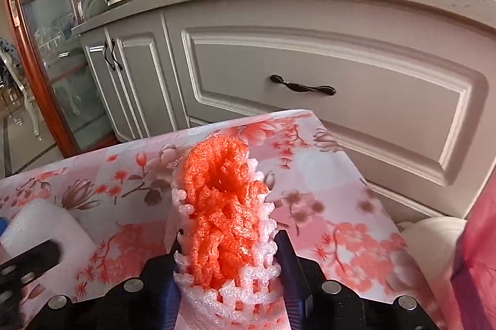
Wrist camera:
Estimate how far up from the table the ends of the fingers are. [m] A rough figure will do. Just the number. 0.06
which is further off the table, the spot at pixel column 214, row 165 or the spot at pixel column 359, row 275 spot at pixel column 214, row 165
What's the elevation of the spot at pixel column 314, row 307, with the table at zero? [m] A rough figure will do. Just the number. 0.09
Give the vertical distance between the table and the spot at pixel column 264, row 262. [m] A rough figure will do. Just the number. 0.08
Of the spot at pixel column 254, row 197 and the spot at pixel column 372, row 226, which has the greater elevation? spot at pixel column 254, row 197
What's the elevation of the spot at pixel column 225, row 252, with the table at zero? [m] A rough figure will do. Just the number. 0.09
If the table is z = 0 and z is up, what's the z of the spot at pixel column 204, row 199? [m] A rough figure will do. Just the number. 0.10
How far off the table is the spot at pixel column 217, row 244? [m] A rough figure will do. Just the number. 0.09
